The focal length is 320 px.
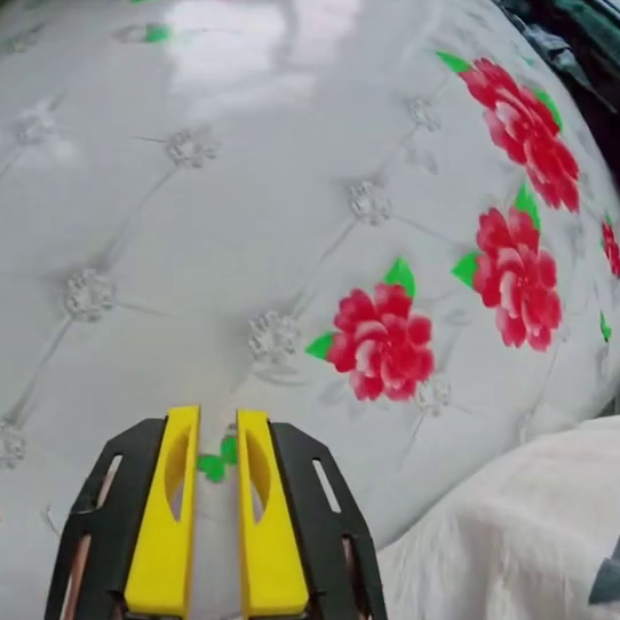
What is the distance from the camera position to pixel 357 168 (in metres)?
0.228

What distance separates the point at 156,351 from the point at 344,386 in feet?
0.385

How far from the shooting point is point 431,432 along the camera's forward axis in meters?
0.215

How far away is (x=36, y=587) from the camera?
0.107 meters

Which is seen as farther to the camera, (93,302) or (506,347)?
(506,347)

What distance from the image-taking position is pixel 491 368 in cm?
24.1

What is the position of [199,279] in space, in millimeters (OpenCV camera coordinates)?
(-63, -20, 184)

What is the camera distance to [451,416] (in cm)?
22.2

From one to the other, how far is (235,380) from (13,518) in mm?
185

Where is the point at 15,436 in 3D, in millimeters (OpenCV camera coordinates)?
(-181, 67, 132)

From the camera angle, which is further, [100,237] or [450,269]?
[450,269]

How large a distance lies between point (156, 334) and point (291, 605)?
0.159m

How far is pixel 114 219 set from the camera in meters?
0.173

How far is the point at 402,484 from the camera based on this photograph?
7.99 inches

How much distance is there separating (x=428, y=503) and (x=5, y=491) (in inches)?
12.19

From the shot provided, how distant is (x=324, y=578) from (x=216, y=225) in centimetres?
18.5

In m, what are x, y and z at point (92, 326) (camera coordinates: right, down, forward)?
(-0.124, 0.003, 0.160)

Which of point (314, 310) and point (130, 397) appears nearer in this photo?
point (130, 397)

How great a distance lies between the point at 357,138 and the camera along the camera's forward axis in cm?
23.2

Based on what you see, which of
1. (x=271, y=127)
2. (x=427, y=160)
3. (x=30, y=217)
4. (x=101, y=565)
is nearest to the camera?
(x=101, y=565)

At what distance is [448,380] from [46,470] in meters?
0.283

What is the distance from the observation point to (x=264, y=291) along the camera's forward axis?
0.640 feet

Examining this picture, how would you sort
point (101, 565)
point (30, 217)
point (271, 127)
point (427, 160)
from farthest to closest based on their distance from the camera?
1. point (427, 160)
2. point (271, 127)
3. point (30, 217)
4. point (101, 565)
